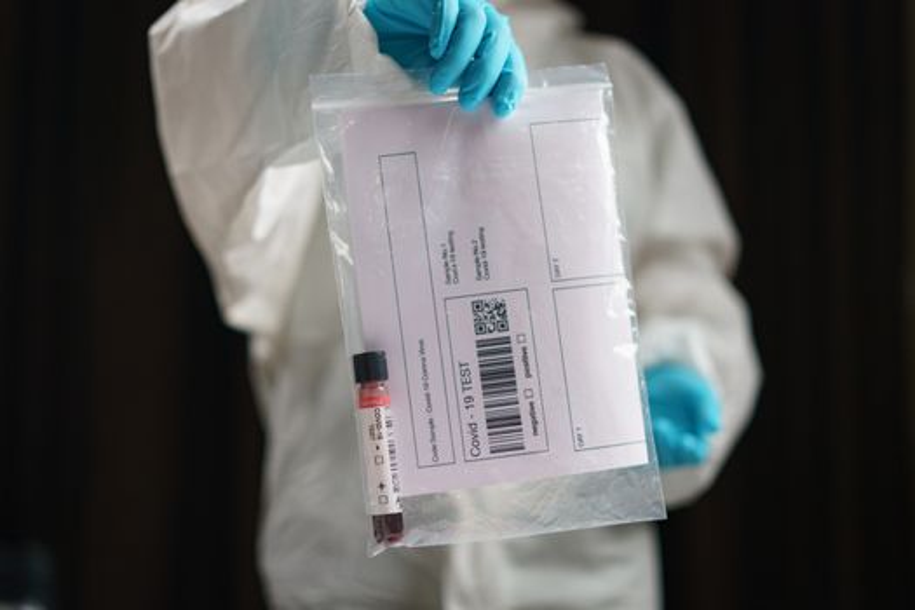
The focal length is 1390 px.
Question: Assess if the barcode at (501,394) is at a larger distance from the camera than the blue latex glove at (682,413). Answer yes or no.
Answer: no

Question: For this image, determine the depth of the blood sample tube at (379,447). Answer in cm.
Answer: ~76.3 centimeters

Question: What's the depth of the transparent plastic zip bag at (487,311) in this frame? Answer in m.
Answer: ~0.771 meters

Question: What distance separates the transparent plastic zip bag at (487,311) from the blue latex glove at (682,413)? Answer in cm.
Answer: ~24.9 centimeters

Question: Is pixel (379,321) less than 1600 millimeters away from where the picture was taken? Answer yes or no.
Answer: yes

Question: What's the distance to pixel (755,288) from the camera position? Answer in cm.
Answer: ~131.4 centimeters

